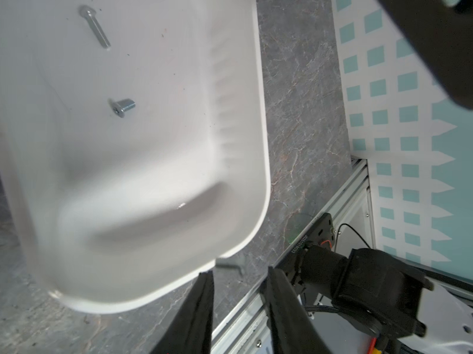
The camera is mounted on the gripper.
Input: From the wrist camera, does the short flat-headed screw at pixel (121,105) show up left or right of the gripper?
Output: Left, as far as I can tell.
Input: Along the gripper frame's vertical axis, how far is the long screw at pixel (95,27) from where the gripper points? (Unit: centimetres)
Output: Go 11.1 centimetres up.
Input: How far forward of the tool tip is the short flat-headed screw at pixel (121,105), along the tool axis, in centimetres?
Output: Estimated 10.2 centimetres.
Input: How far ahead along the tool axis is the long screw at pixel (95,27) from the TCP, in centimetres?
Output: Looks like 11.2 centimetres.
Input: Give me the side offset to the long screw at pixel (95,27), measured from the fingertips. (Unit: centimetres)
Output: Probably 10.5 centimetres to the left.
